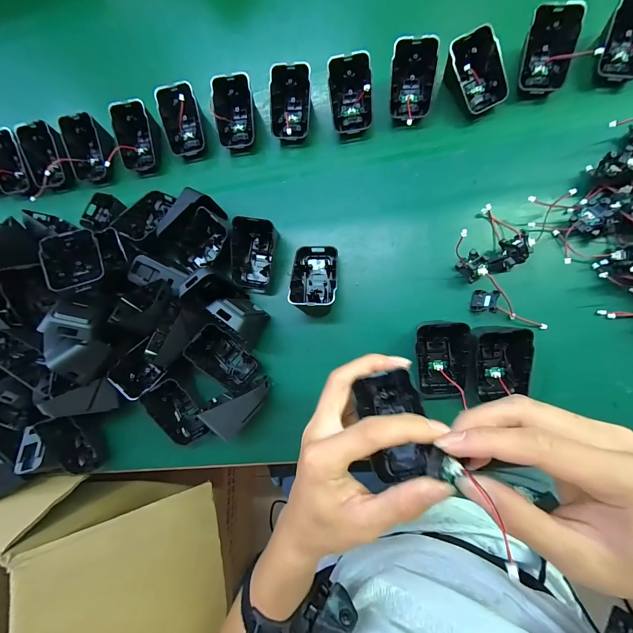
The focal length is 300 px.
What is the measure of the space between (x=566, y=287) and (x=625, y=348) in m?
0.070

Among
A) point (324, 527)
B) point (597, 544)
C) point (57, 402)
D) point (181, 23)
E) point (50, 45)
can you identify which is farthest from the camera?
point (181, 23)

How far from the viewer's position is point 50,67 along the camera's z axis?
0.583 metres

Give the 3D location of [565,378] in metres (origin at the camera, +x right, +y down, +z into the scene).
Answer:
(0.227, 0.057, 0.274)

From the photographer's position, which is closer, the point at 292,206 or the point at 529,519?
the point at 529,519

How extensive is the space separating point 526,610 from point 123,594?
1.224 feet

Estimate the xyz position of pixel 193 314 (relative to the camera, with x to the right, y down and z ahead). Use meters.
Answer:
(-0.118, -0.002, 0.288)

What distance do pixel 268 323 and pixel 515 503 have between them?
9.47 inches

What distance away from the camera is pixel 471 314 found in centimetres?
29.2

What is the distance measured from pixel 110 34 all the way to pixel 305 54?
42.0 centimetres

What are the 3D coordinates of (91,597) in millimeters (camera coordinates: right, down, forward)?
(-213, 265, 283)

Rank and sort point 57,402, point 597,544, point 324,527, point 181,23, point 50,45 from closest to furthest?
point 597,544 < point 324,527 < point 57,402 < point 50,45 < point 181,23

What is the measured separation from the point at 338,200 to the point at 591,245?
0.823ft

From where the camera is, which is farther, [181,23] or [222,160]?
[181,23]

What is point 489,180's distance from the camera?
0.303 metres

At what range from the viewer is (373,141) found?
335 mm

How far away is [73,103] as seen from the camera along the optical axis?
0.641 m

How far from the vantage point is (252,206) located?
331 mm

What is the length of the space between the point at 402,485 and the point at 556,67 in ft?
1.340

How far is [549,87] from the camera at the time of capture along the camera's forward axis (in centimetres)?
30.1

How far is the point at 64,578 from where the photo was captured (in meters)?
0.276

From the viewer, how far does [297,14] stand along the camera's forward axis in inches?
27.65

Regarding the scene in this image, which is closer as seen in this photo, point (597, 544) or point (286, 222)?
point (597, 544)
